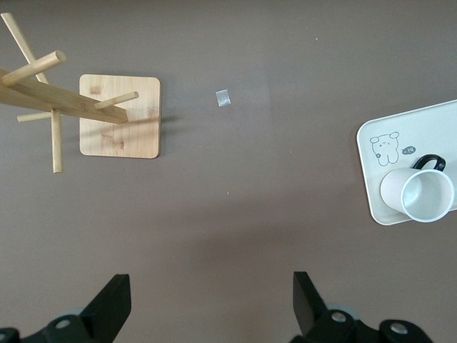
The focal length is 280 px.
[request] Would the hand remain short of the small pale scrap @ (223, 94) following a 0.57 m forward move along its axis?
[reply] no
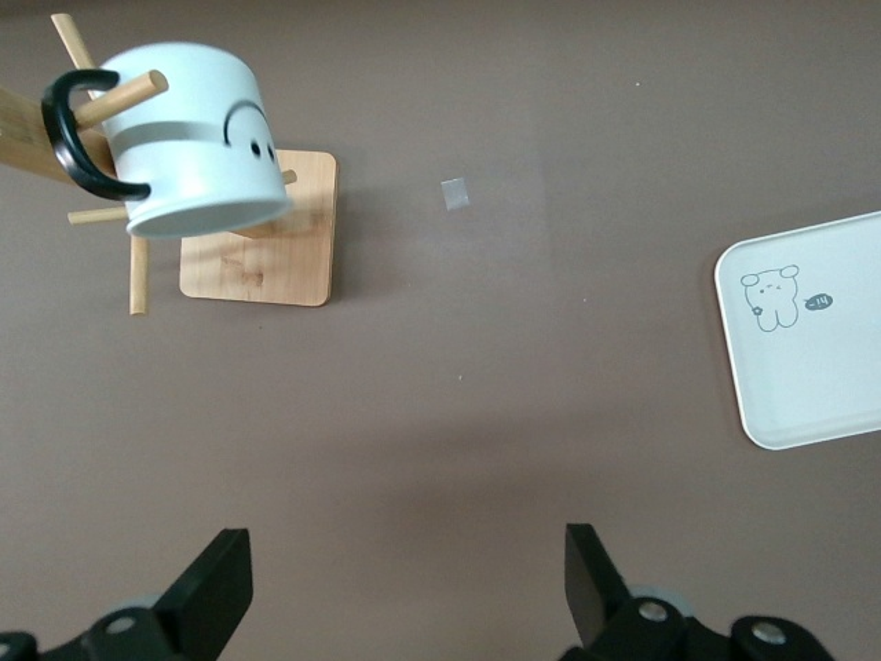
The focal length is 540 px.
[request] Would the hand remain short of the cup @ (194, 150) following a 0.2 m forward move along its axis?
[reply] no
